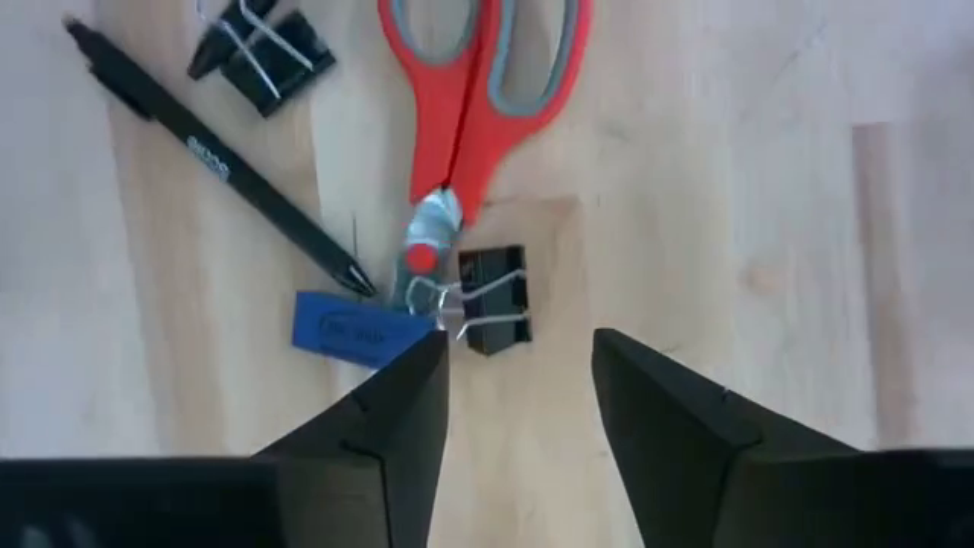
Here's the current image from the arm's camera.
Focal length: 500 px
[INFO] tip-to-red scissors at (474, 92) offset: 0.01 m left / 0.05 m up / 0.07 m forward
[INFO] Vertical direction from the tool axis to the black pen at (215, 159) in wrist view: Up
[INFO] the small black binder clip at (495, 302) distance from fingertips: 0.05 m
[INFO] side shift to align with the black pen at (215, 159): 0.10 m left
[INFO] the black pen at (215, 159) z distance from camera: 0.17 m
